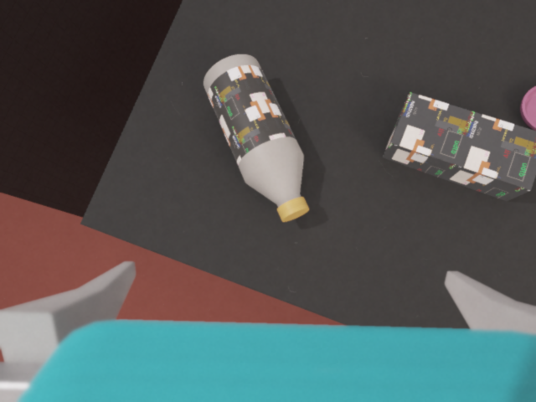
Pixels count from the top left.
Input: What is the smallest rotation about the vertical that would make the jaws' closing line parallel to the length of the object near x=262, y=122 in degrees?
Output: 65
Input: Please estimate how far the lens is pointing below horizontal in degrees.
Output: 75
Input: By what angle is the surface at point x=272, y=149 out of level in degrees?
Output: 9
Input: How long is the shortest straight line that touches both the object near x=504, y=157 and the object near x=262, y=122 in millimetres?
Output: 86
